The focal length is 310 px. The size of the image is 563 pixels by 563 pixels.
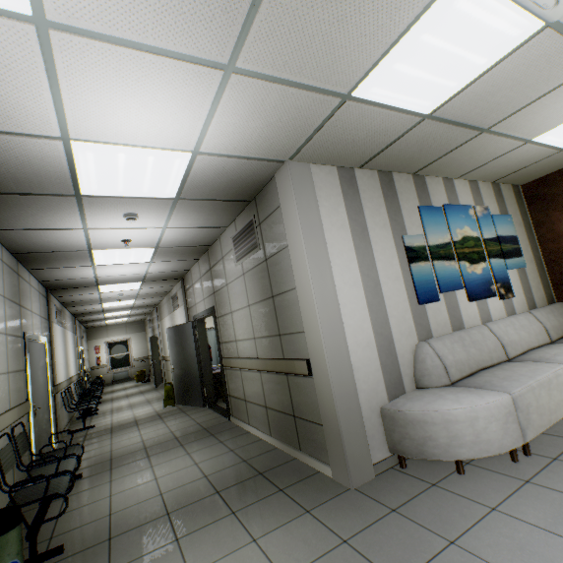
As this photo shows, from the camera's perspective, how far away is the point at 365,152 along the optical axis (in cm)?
348

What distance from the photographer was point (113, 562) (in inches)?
99.5

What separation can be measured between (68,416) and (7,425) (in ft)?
18.7

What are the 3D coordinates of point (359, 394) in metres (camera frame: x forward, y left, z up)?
(3.22, -0.79, -1.14)

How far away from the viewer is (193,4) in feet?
5.27

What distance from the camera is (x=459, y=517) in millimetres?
2323

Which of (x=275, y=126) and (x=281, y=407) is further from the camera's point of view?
(x=281, y=407)

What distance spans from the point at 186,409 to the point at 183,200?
18.6ft

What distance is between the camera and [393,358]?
3522 mm

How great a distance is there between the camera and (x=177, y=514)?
3059mm

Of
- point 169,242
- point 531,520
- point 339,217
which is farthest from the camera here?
point 169,242

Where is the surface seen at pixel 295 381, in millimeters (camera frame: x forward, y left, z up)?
(3706, -166, -1167)

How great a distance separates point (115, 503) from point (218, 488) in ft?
3.85

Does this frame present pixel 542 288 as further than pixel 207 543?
Yes

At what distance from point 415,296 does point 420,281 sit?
0.22 meters

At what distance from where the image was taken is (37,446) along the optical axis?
4979mm

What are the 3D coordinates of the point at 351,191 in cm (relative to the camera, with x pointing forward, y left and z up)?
(376, -84, 108)

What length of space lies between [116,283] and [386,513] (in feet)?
24.3

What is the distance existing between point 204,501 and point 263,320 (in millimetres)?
2089

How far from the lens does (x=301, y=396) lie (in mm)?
3618

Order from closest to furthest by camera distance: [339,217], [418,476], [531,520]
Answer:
[531,520] < [418,476] < [339,217]

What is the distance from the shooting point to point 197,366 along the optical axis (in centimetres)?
753
